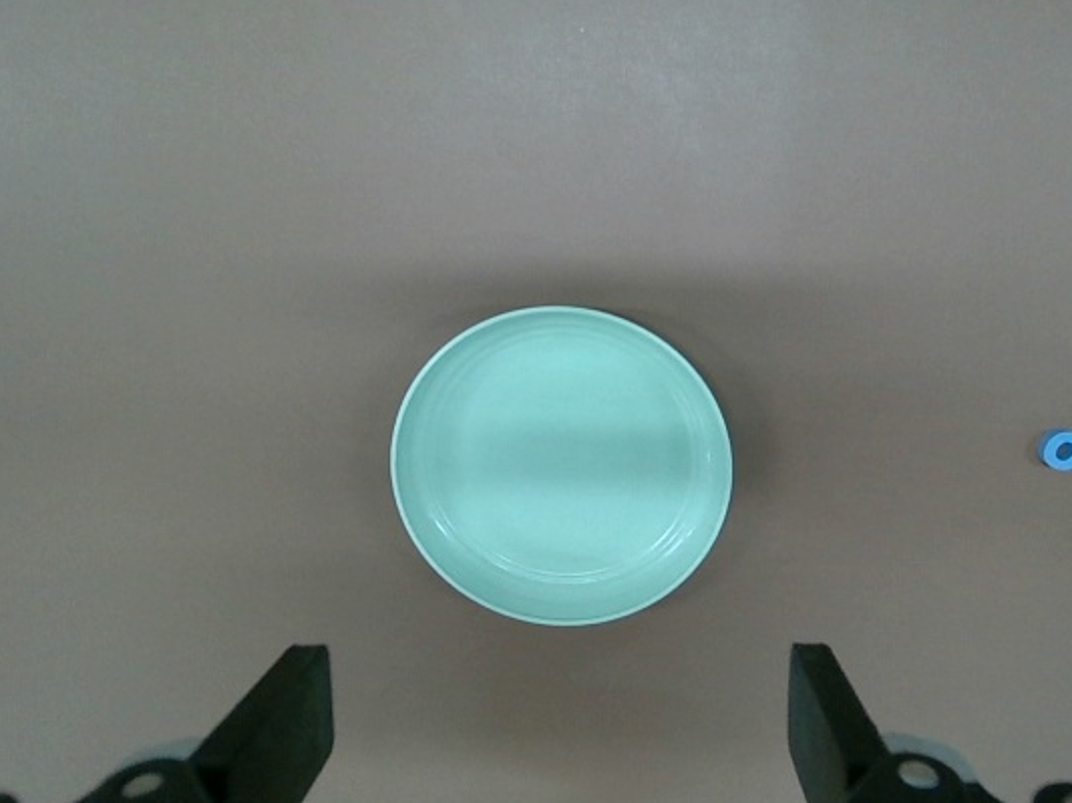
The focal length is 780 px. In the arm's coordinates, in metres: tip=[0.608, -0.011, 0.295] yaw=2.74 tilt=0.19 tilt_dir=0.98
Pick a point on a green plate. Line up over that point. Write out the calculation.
Green plate: pixel (562, 465)
Where the gripper would land: (612, 333)
Offset right in the image ≈ -0.032 m
Offset up in the image ≈ -0.083 m
Image right, in the arm's axes = (cos(yaw), sin(yaw)) = (cos(2.74), sin(2.74)) = (-0.920, 0.391)
Image up, in the arm's axes = (-sin(yaw), cos(yaw)) = (-0.391, -0.920)
Move = offset right × image right + offset up × image up = -0.032 × (-0.920, 0.391) + (-0.083) × (-0.391, -0.920) = (0.062, 0.064) m
Goal = tip + move = (0.608, -0.011) + (0.062, 0.064) = (0.670, 0.053) m
Distance to move = √(0.062² + 0.064²) = 0.089 m
Lined up before the move (within 0.02 m)? 0.089 ≥ 0.02, so no
